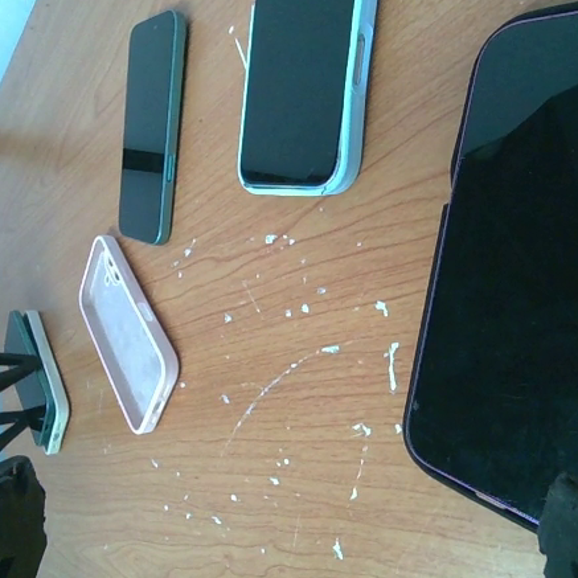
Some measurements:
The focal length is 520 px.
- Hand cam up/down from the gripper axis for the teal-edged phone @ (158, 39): Up.
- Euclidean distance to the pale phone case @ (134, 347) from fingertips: 30.3cm.
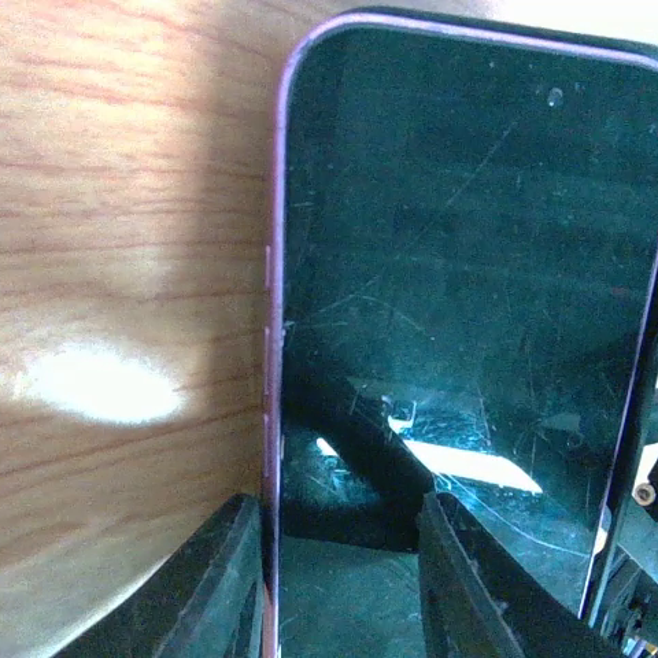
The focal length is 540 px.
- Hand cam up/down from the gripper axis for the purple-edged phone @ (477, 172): Up.
